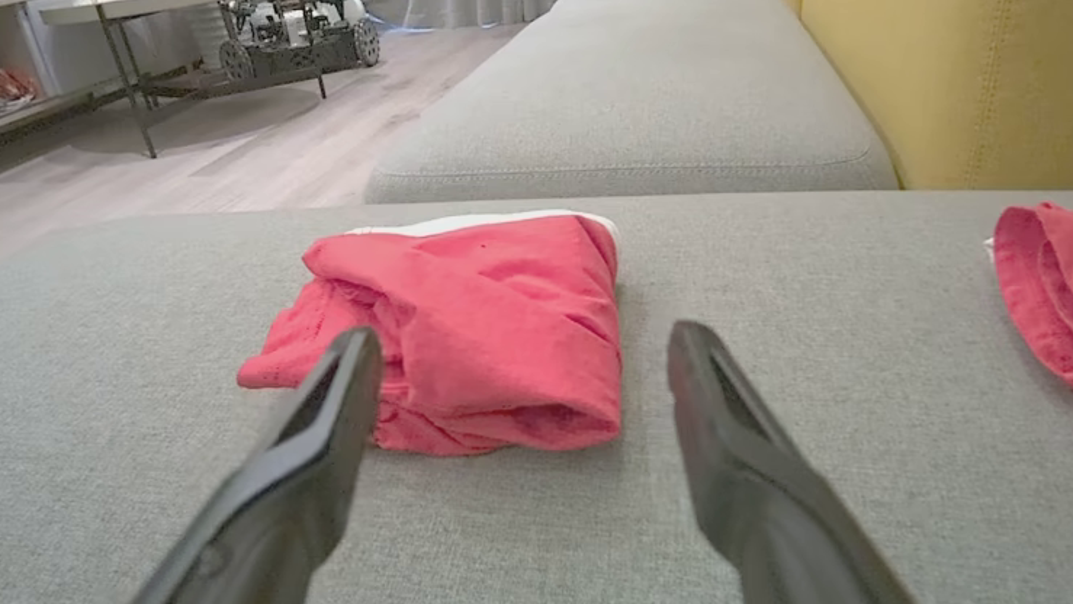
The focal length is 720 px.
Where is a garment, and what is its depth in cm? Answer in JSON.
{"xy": [466, 327], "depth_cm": 27.7}
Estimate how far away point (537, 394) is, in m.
0.257
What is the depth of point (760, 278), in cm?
38.3
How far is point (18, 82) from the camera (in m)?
2.458
